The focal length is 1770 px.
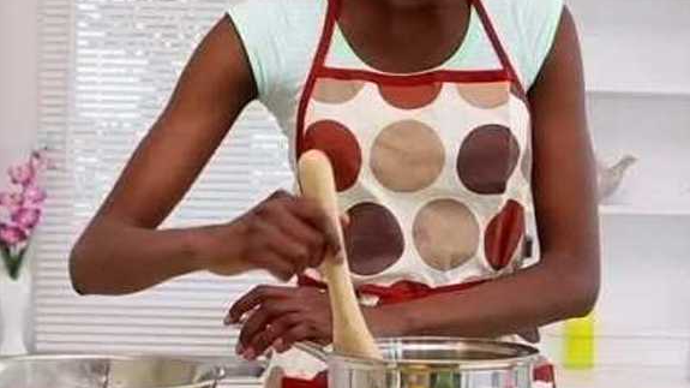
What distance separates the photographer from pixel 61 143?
3809 mm

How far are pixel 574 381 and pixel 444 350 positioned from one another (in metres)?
2.07

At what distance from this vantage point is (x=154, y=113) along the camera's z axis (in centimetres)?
382

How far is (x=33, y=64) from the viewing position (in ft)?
12.6

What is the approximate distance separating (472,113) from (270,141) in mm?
2119

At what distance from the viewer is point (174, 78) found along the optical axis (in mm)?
3818

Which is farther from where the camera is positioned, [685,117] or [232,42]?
[685,117]

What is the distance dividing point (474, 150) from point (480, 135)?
0.02 m

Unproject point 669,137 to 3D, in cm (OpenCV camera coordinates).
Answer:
(71, -12, 384)

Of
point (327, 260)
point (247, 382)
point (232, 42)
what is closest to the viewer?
point (327, 260)

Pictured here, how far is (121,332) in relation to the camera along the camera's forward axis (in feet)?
12.4

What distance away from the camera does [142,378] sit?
57.3 inches

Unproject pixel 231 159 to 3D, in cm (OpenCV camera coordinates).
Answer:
(-24, -7, 380)

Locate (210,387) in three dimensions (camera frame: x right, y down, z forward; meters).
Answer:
(-0.10, 0.15, 1.36)

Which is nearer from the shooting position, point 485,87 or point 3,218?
point 485,87

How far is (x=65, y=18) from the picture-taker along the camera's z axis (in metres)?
3.81

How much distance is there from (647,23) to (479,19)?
2.17 m

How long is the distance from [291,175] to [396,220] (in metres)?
2.07

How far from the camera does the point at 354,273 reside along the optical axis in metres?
1.73

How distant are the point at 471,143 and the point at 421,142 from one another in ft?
0.16

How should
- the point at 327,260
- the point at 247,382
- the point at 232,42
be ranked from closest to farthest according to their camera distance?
the point at 327,260, the point at 232,42, the point at 247,382

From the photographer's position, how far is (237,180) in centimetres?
381

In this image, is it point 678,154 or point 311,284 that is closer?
point 311,284
